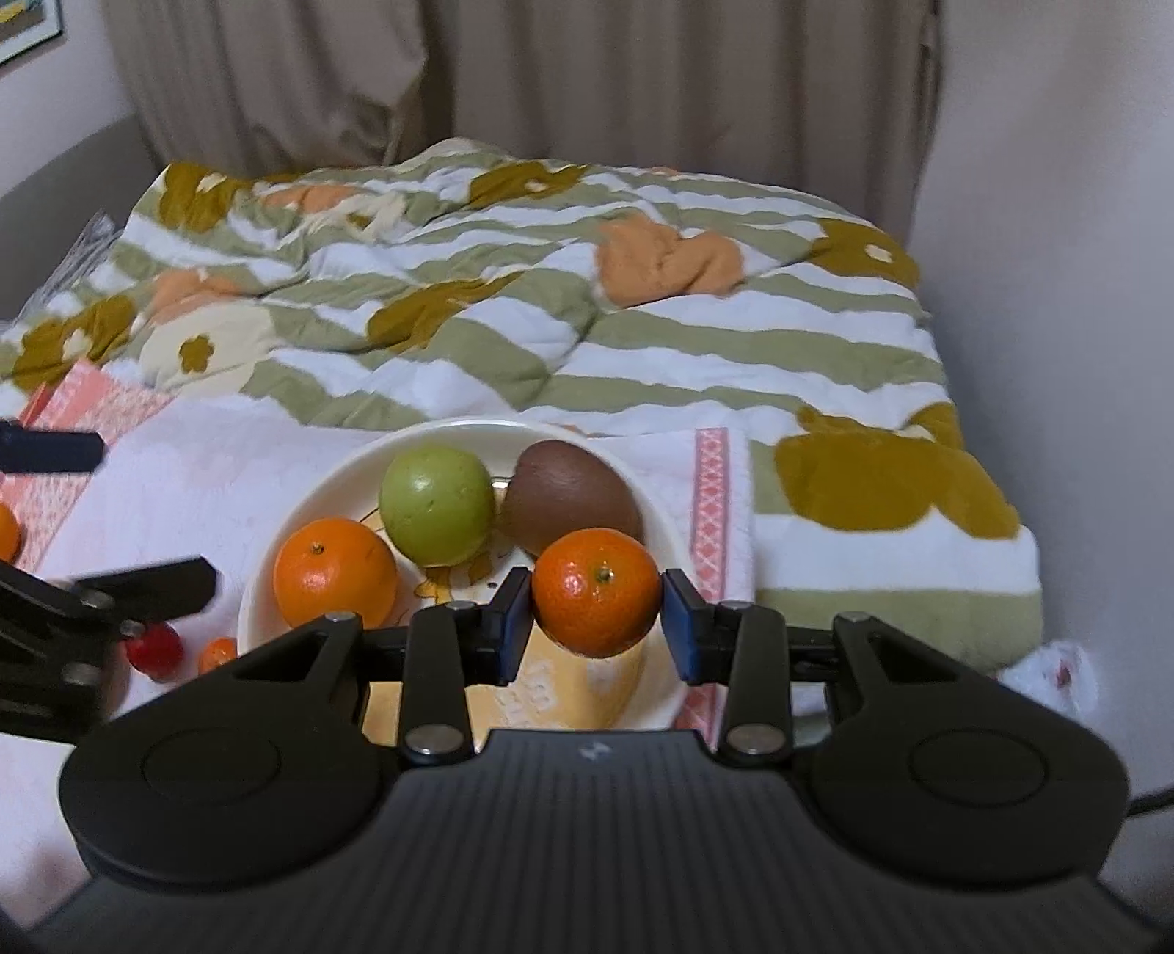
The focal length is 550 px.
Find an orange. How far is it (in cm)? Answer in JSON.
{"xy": [595, 591], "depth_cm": 12.4}
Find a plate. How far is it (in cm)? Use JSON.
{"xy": [353, 478], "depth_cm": 26.2}
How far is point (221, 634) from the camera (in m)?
0.227
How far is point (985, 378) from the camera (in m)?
0.718
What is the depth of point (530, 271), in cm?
70.3
